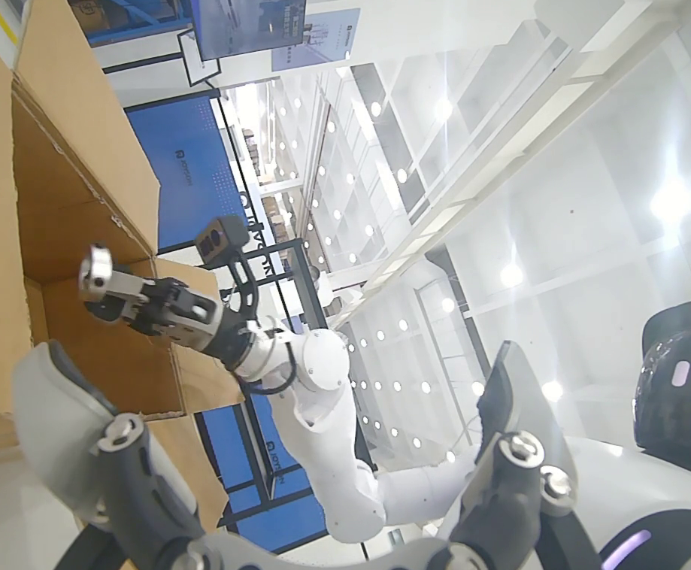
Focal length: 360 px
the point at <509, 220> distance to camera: 5.852 meters
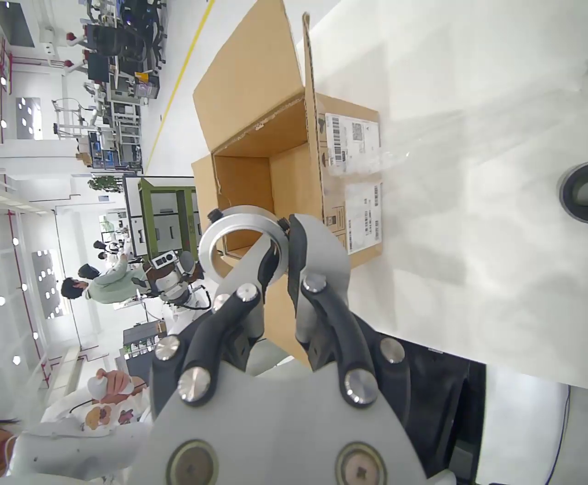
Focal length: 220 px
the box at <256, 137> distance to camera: 0.393 meters
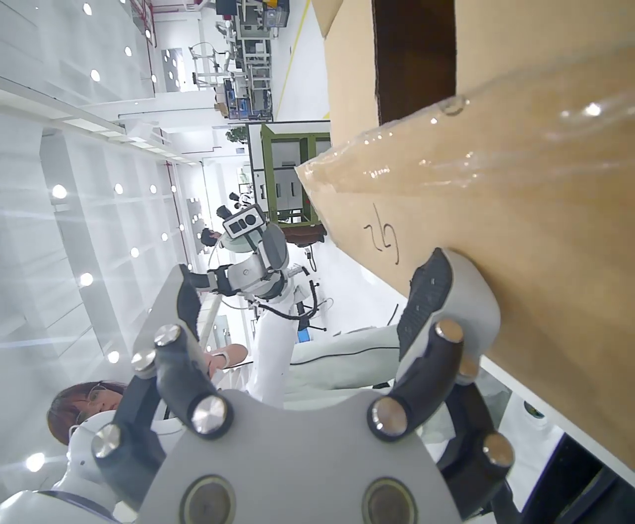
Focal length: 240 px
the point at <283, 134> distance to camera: 1.669 meters
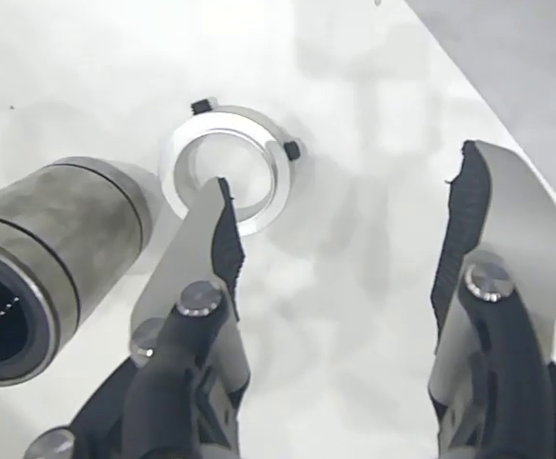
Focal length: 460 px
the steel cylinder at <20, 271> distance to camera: 0.132 meters
